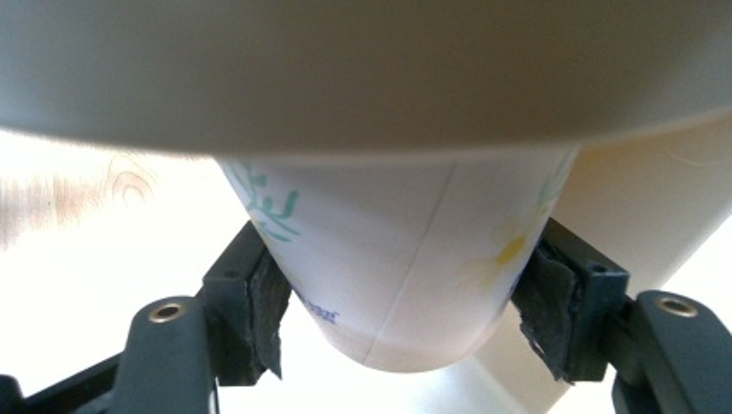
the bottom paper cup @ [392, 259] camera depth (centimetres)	5.9
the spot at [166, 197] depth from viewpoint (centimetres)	27.3
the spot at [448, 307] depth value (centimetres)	6.8
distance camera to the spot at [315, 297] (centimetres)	7.1
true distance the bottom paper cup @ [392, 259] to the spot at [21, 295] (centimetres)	25.0
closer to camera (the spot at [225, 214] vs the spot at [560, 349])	spot at [560, 349]
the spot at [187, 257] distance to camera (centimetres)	23.1
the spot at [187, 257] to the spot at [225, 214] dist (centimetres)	4.2
